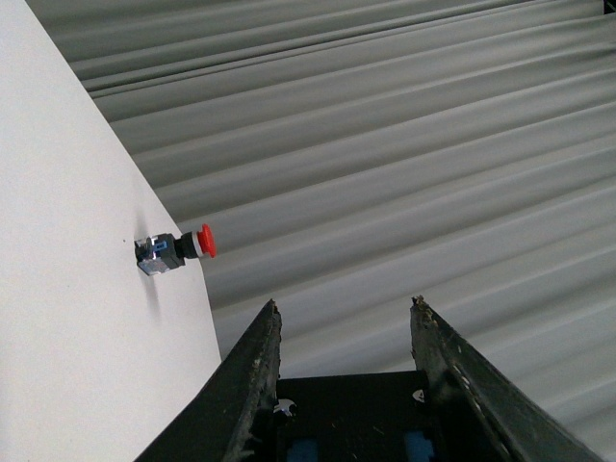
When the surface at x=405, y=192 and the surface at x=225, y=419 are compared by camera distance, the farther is the surface at x=405, y=192.
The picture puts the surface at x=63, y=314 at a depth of 26 cm.
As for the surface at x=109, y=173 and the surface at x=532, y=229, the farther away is the surface at x=532, y=229.
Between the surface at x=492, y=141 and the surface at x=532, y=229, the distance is 30 cm.
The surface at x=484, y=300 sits 99 cm from the camera.
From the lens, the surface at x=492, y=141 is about 118 cm away.
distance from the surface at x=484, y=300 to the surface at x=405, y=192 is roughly 36 cm
